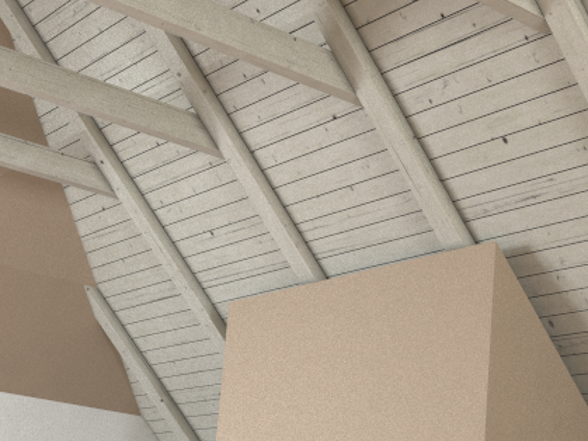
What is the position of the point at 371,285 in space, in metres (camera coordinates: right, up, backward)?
(0.21, -0.18, -3.37)

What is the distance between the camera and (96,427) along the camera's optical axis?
15.5 feet

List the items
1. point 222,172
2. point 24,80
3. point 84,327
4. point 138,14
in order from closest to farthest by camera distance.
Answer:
point 138,14 → point 24,80 → point 222,172 → point 84,327

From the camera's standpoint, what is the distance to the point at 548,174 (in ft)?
9.55

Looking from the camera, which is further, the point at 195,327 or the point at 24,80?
the point at 195,327

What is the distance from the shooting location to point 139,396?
15.7 feet

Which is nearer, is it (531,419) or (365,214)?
(531,419)

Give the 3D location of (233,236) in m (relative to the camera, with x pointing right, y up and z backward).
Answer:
(-0.19, -0.05, -3.82)

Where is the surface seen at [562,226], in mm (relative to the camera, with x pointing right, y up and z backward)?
(637, -18, -2963)

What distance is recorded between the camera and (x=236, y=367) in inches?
149

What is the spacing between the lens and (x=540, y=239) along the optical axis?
119 inches

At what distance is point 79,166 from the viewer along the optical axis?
3.97m

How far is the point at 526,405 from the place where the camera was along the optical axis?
3.00 m

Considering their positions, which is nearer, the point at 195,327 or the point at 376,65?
the point at 376,65

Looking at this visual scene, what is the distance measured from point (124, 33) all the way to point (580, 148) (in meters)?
1.44

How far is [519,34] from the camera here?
275 centimetres

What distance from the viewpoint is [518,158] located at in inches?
116

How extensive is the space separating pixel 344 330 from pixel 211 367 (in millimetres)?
1034

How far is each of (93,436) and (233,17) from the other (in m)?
2.32

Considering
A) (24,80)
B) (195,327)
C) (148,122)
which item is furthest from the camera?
(195,327)

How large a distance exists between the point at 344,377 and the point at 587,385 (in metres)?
0.65

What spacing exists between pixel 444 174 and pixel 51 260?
1797mm

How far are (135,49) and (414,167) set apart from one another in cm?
98
